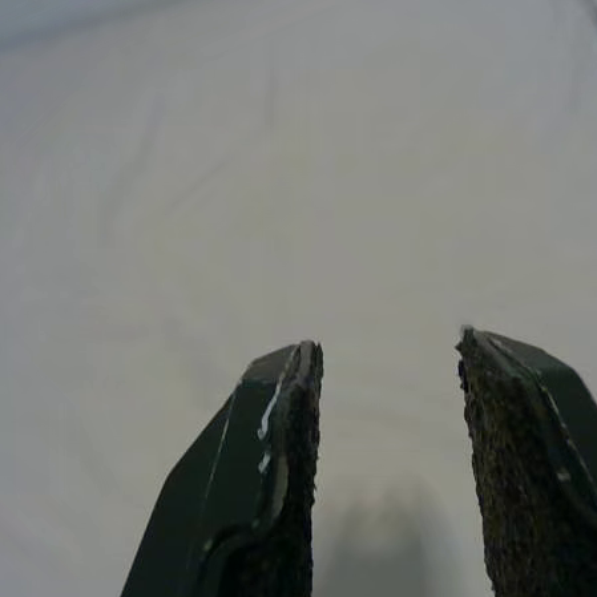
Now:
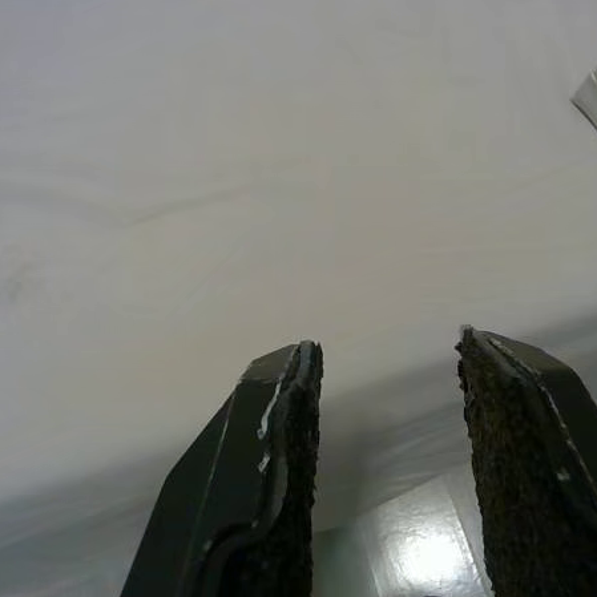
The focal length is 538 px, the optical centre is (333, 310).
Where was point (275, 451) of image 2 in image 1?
on the gripper
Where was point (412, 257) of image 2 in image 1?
out of view
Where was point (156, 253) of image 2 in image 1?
hidden
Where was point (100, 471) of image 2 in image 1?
out of view
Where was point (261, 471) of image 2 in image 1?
on the gripper
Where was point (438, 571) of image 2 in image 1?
out of view
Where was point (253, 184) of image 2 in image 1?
out of view
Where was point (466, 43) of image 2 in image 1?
out of view
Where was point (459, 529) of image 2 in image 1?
out of view
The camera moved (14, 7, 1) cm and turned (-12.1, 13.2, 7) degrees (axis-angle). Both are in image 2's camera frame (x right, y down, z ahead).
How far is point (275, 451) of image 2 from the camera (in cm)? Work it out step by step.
Same point in image 1: it moves with the camera, so can't triangulate
Estimated depth ≈ 7.0 cm
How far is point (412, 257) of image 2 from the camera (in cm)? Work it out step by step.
Same point in image 1: out of view, so can't triangulate
Estimated depth ≈ 29.0 cm
